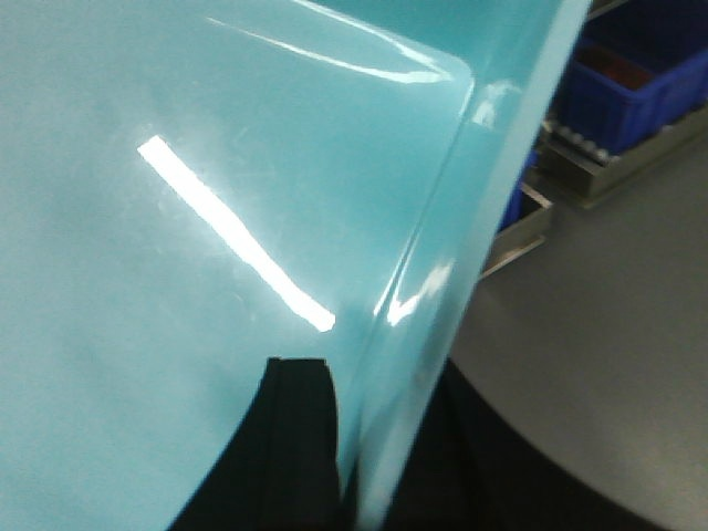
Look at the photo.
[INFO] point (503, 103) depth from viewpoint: 124 millimeters
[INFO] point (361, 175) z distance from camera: 182 millimeters
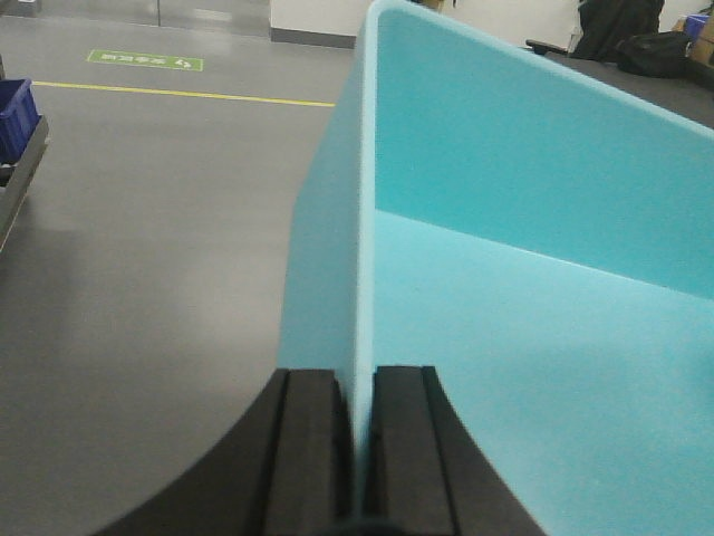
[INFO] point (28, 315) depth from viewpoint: 1485 millimeters
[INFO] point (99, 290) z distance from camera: 1603 millimeters
